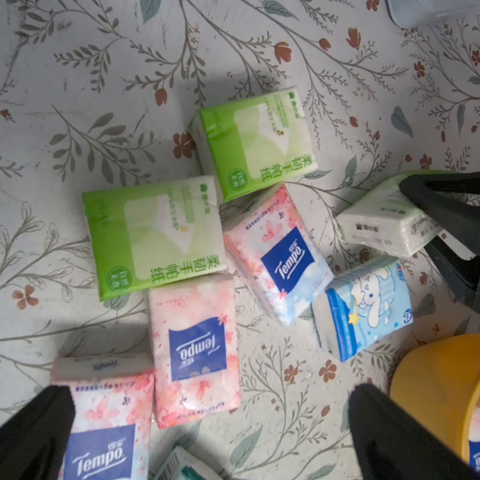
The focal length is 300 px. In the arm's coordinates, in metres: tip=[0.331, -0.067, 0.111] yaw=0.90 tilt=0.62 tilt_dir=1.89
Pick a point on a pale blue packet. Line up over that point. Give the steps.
Pale blue packet: at (364, 305)
Spot straight below the gripper: (158, 337)
Offset right in the picture ~ 0.149 m
Offset up in the picture ~ 0.005 m
Picture right, in the arm's axes = (cos(yaw), sin(yaw)) = (cos(0.90), sin(0.90)) = (0.622, 0.783)
Picture up, in the arm's axes = (-sin(yaw), cos(yaw)) = (-0.783, 0.622)
Move = offset right * picture right + offset up * picture up = 0.149 * (0.622, 0.783) + 0.005 * (-0.783, 0.622) = (0.089, 0.120) m
New position = tip + move = (0.331, -0.067) + (0.089, 0.120) = (0.420, 0.053) m
Length of the move = sqrt(0.089**2 + 0.120**2) = 0.149 m
Lined up before moving (within 0.02 m)? 0.149 >= 0.02, so no
